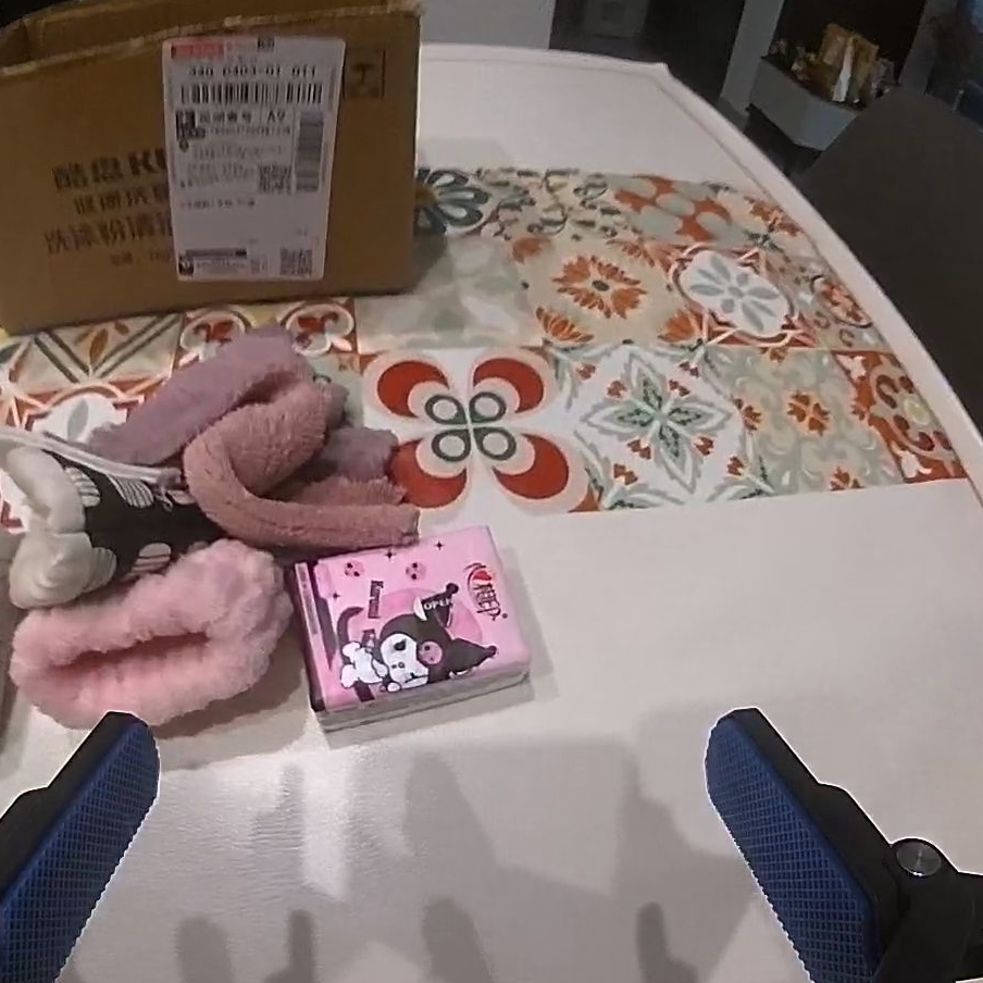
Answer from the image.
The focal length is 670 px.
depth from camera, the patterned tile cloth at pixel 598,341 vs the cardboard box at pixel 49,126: farther
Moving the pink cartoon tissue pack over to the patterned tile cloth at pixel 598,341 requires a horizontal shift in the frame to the right.
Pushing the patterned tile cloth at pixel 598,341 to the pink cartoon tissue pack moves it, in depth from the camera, closer
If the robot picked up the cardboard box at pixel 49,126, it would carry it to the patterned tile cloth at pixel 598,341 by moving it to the right in the frame.
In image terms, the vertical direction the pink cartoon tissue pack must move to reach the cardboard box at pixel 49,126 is up.
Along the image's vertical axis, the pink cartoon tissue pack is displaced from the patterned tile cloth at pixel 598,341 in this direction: down.
